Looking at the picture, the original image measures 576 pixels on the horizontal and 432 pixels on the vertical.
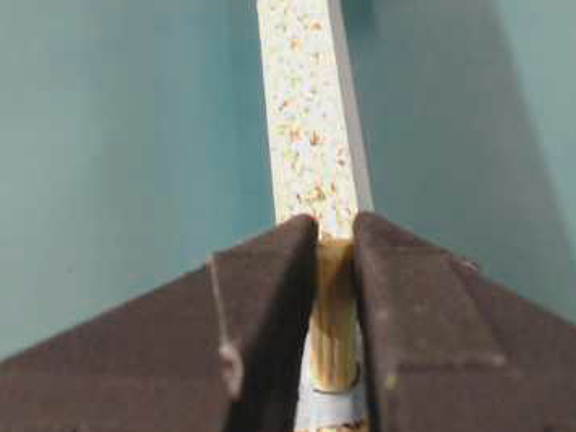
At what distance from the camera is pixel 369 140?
0.910 feet

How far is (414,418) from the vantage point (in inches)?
3.37

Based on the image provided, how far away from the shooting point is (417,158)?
269 millimetres

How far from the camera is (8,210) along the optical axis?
295 mm

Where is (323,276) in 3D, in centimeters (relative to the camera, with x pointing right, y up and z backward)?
(0.5, -0.9, -15.5)

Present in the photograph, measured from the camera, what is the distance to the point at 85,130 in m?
0.307

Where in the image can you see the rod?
(333,317)

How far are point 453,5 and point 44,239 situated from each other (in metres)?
0.132

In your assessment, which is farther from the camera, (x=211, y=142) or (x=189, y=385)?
(x=211, y=142)

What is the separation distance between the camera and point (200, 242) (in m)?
0.269

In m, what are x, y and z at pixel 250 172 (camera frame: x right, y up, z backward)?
(-0.010, 0.011, -0.280)

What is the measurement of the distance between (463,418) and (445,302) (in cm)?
2.8

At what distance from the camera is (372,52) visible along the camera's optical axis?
298 millimetres

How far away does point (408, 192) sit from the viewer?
0.862 ft

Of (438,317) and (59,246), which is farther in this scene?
(59,246)

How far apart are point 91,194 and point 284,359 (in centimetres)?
17.1
